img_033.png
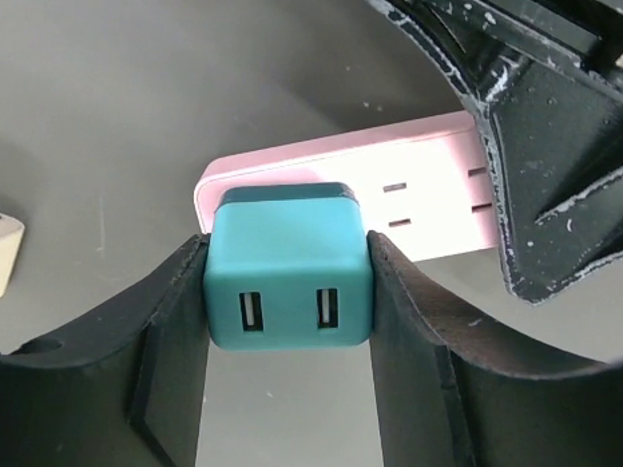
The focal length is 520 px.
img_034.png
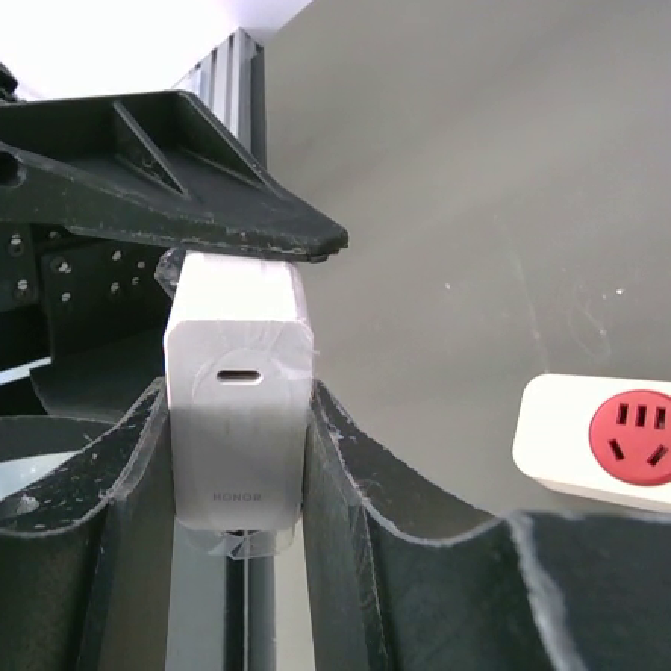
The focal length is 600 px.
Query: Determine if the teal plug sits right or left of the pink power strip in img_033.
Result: left
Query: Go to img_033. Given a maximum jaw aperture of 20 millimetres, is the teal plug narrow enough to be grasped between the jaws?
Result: No.
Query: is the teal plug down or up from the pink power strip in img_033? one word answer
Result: down
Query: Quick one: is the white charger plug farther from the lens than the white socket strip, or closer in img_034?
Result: closer
